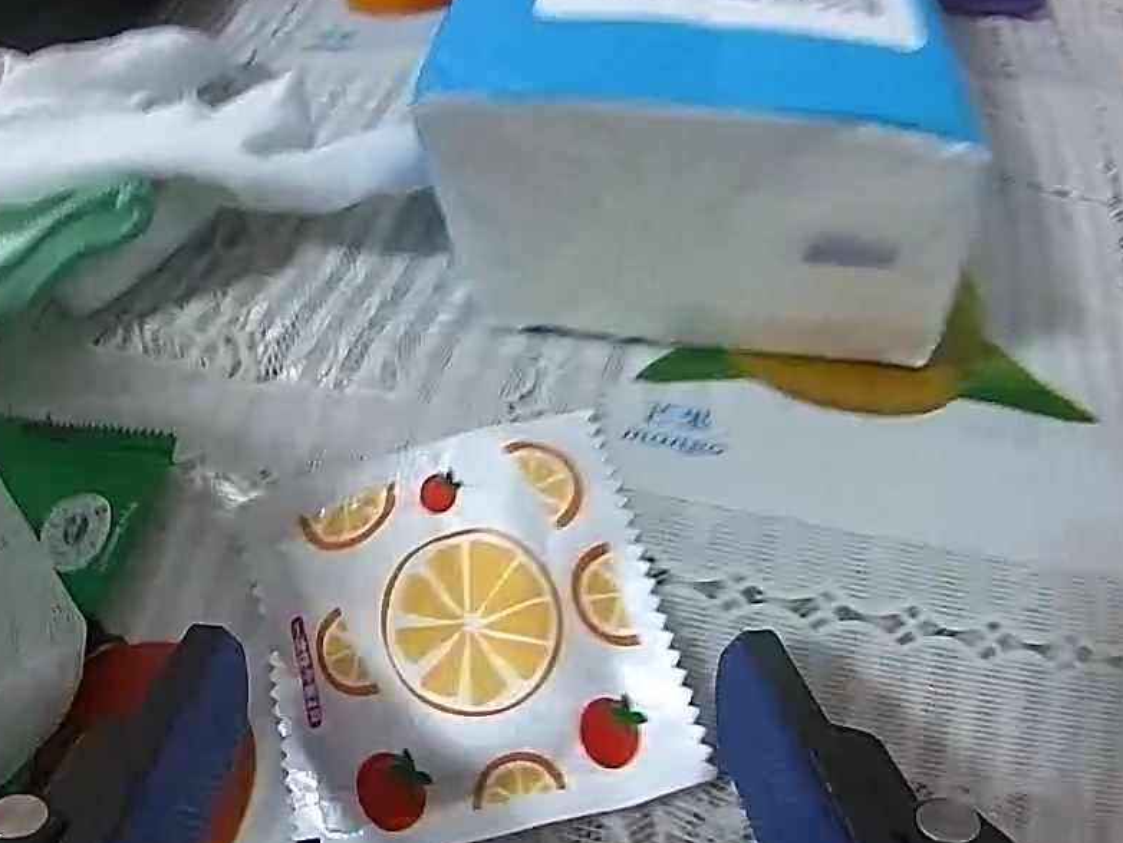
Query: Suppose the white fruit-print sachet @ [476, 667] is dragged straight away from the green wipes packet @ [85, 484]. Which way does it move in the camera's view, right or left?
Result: right
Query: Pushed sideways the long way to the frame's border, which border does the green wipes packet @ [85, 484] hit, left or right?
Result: right
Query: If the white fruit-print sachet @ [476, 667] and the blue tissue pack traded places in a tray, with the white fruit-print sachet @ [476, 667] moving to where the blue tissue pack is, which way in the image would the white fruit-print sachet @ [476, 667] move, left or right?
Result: right
